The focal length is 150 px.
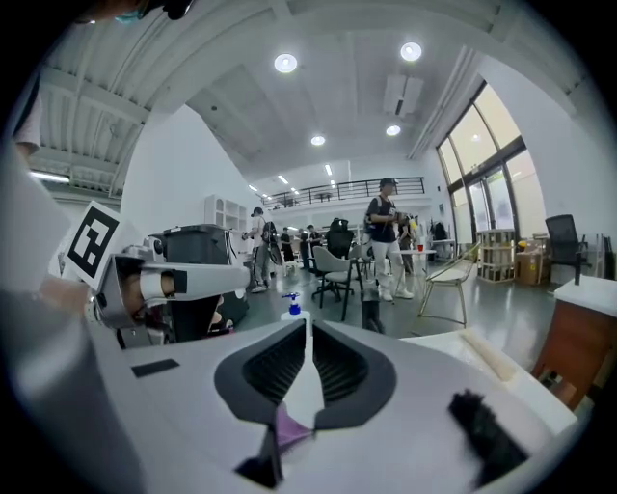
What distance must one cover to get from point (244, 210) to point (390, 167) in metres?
6.12

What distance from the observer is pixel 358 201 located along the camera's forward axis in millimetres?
5500

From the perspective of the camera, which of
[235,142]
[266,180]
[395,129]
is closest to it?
[395,129]

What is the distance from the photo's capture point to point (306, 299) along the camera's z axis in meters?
2.12

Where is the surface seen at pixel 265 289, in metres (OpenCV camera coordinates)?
(-0.900, 0.802, 2.748)

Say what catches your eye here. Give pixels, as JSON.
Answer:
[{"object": "towel", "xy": [290, 425]}]

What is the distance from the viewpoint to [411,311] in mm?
1357

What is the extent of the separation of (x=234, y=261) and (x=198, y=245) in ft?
1.62

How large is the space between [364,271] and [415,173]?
17.069ft

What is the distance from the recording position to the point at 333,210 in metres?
5.88

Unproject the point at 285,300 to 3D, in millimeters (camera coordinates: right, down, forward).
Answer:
(-382, 772, 2108)

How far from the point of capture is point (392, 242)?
1780 mm

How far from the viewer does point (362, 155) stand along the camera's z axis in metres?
5.58

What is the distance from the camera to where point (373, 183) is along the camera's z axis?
18.389ft

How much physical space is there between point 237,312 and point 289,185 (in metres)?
7.59

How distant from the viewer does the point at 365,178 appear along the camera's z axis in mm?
5762

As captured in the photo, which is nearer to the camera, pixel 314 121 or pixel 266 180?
pixel 314 121
